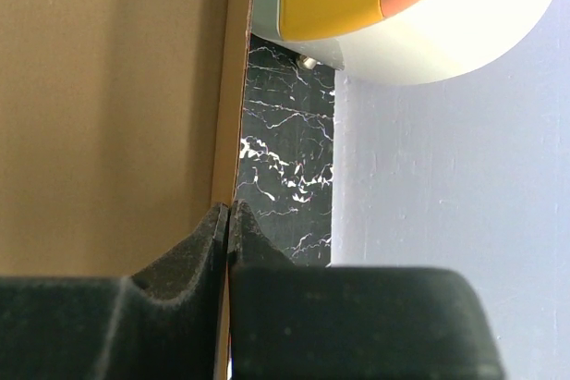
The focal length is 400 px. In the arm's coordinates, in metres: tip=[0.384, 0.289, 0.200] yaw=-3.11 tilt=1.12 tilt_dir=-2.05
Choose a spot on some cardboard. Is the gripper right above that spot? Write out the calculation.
Cardboard: pixel (51, 130)
Where the gripper would land: (130, 201)
Error right in the image ≈ -0.026 m
Error up in the image ≈ 0.036 m
Image right, in the arm's axes = (cos(yaw), sin(yaw)) = (cos(-3.11), sin(-3.11)) = (-1.000, -0.032)
Image up, in the arm's axes = (-sin(yaw), cos(yaw)) = (0.032, -1.000)
Move = error right × image right + error up × image up = -0.026 × (-1.000, -0.032) + 0.036 × (0.032, -1.000) = (0.027, -0.035) m
New position = tip + move = (0.384, 0.289) + (0.027, -0.035) = (0.411, 0.254) m
Length of the move = √(0.027² + (-0.035)²) = 0.044 m
Lined up (within 0.02 m)? 0.044 ≥ 0.02, so no
